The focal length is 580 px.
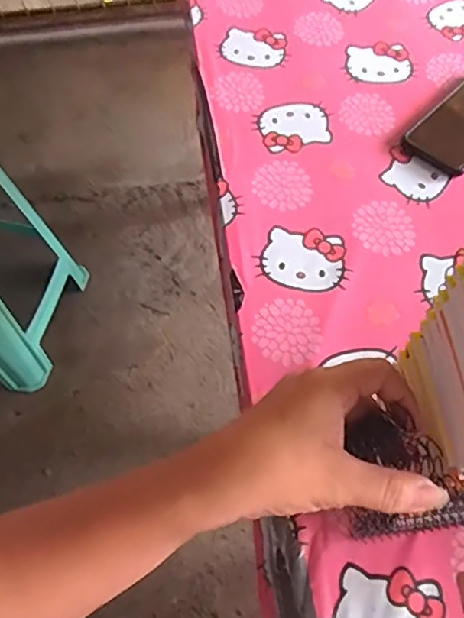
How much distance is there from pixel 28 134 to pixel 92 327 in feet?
1.667

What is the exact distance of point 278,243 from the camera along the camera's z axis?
57.1 cm

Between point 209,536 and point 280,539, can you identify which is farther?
point 209,536

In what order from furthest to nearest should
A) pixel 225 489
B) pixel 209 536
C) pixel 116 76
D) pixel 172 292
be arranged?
pixel 172 292
pixel 116 76
pixel 209 536
pixel 225 489

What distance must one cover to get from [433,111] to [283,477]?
0.534 metres

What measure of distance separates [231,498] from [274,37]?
2.088 feet

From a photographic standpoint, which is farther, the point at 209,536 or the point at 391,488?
the point at 209,536

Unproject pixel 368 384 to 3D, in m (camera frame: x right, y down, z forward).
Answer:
(0.071, 0.040, 0.298)

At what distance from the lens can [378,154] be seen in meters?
0.630

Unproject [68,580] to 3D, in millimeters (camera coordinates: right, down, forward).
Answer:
(-80, 133, 285)

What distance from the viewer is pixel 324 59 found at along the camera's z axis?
71.0 cm

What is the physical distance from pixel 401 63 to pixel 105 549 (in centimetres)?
64.9

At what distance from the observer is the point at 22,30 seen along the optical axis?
1346 millimetres

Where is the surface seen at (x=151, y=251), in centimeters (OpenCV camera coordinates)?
(-22.1, -15.8, 163.9)

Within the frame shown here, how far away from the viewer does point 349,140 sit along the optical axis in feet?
2.107

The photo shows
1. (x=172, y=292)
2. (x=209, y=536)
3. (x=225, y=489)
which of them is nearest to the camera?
(x=225, y=489)

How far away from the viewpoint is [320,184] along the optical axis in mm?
610

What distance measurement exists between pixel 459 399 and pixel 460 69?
559mm

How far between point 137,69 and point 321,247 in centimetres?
100.8

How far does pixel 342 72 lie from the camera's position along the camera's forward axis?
696 mm

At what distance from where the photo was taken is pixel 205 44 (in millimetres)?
728

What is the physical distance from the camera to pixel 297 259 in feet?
1.842

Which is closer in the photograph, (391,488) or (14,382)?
(391,488)
